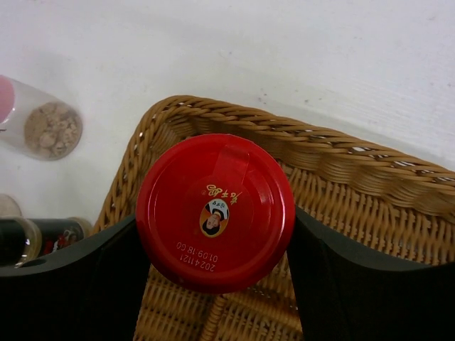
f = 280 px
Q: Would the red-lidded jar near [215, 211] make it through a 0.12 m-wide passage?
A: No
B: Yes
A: B: Yes
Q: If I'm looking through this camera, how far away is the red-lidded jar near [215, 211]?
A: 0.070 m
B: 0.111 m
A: B: 0.111 m
